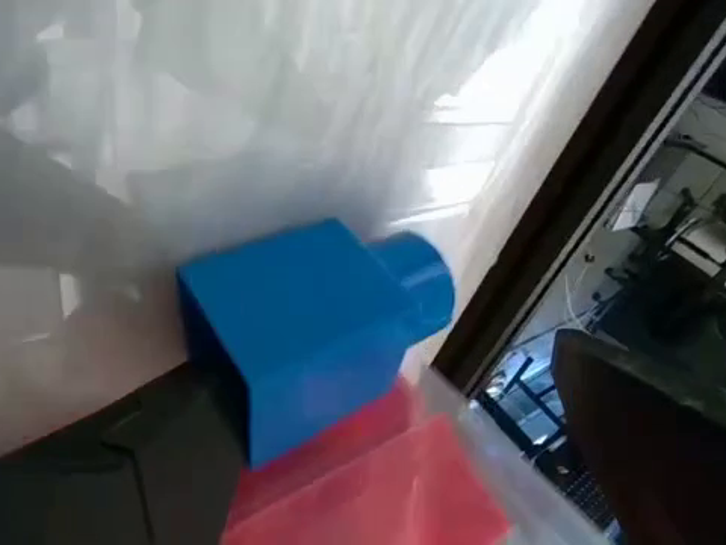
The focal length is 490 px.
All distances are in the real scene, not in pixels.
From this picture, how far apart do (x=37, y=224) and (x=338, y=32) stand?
0.201 feet

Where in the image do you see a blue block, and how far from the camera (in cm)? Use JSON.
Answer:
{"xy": [309, 327], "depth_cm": 9.3}

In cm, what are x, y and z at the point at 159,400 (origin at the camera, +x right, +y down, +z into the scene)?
(-2.9, 1.8, 7.0)

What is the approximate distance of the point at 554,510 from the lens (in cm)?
11.3

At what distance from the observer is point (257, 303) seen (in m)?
0.095

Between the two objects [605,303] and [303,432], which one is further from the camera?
[605,303]

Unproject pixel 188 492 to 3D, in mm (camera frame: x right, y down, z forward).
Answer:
(-25, 32, 71)

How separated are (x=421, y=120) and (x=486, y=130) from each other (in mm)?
27

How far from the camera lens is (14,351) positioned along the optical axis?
9.2 centimetres

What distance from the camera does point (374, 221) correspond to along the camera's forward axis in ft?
0.435

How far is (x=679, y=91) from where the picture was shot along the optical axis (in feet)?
0.479

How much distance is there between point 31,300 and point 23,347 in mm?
12

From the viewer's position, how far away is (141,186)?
0.085 m

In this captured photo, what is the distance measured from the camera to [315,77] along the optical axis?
0.302ft

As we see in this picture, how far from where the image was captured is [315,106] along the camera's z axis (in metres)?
0.096

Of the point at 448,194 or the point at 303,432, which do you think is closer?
the point at 303,432

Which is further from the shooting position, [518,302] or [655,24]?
[518,302]

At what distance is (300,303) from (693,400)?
67 mm
